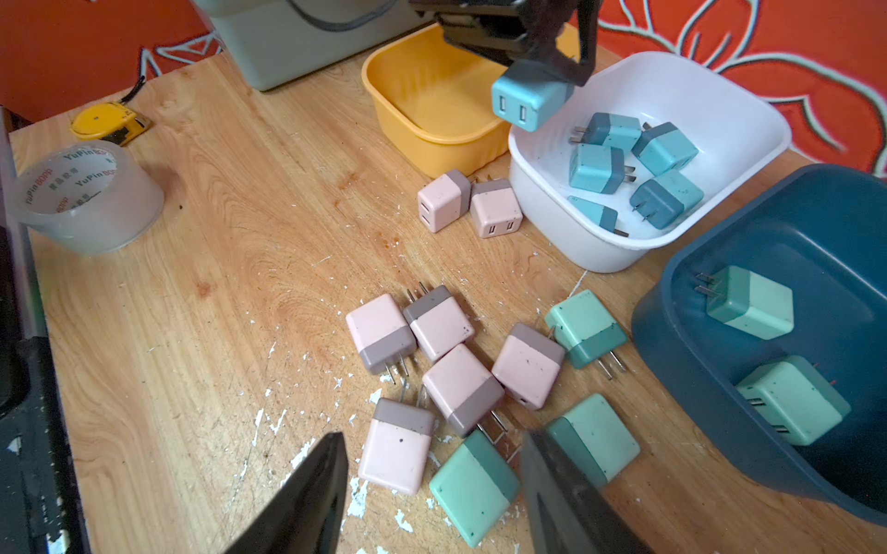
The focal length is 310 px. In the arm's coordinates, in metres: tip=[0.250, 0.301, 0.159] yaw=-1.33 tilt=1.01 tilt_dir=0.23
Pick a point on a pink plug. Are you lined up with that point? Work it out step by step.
Pink plug: pixel (445, 197)
Spot straight below the gripper: (433, 460)
Error right in the image ≈ 0.009 m
Error up in the image ≈ 0.190 m
Image right, in the arm's axes = (cos(yaw), sin(yaw)) = (cos(-1.33), sin(-1.33)) = (0.238, -0.971)
Image up, in the arm's axes = (-sin(yaw), cos(yaw)) = (0.971, 0.238)
Move = error right · image right + error up · image up = 0.009 · (0.238, -0.971) + 0.190 · (0.971, 0.238) = (0.187, 0.036) m
New position = tip + move = (0.250, 0.301) + (0.187, 0.036) = (0.437, 0.337) m
Distance to move = √(0.187² + 0.036²) = 0.190 m
Lined up (within 0.02 m)? 0.190 ≥ 0.02, so no
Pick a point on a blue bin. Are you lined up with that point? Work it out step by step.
Blue bin: pixel (783, 225)
Spot straight below the gripper: (433, 460)
Error right in the image ≈ 0.338 m
Error up in the image ≈ 0.186 m
Image right, in the arm's axes = (cos(yaw), sin(yaw)) = (cos(-1.33), sin(-1.33)) = (0.238, -0.971)
Image up, in the arm's axes = (-sin(yaw), cos(yaw)) = (0.971, 0.238)
Move = error right · image right + error up · image up = 0.338 · (0.238, -0.971) + 0.186 · (0.971, 0.238) = (0.261, -0.284) m
New position = tip + move = (0.250, 0.301) + (0.261, -0.284) = (0.511, 0.017) m
Distance to move = √(0.261² + (-0.284)²) = 0.386 m
Lined up (within 0.02 m)? 0.386 ≥ 0.02, so no
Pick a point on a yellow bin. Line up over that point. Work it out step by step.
Yellow bin: pixel (426, 81)
Spot straight below the gripper: (433, 460)
Error right in the image ≈ -0.011 m
Error up in the image ≈ 0.394 m
Image right, in the arm's axes = (cos(yaw), sin(yaw)) = (cos(-1.33), sin(-1.33)) = (0.238, -0.971)
Image up, in the arm's axes = (-sin(yaw), cos(yaw)) = (0.971, 0.238)
Move = error right · image right + error up · image up = -0.011 · (0.238, -0.971) + 0.394 · (0.971, 0.238) = (0.380, 0.104) m
New position = tip + move = (0.250, 0.301) + (0.380, 0.104) = (0.630, 0.405) m
Distance to move = √(0.380² + 0.104²) = 0.394 m
Lined up before the move (within 0.02 m)? 0.394 ≥ 0.02, so no
